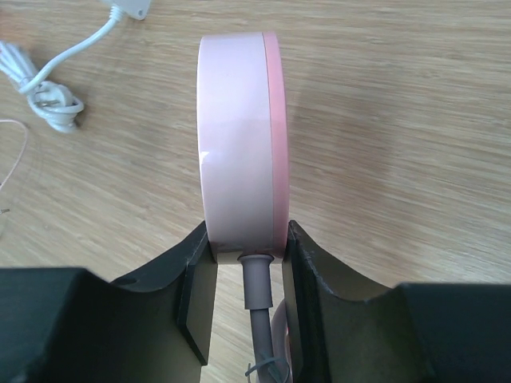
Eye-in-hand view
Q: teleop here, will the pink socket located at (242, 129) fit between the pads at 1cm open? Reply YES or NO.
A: NO.
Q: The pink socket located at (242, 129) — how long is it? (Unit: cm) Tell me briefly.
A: Along its longest axis, the pink socket located at (242, 129) measures 7.7cm.
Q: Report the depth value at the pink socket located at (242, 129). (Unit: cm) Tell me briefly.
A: Seen from the camera, the pink socket located at (242, 129) lies at a depth of 9.5cm.
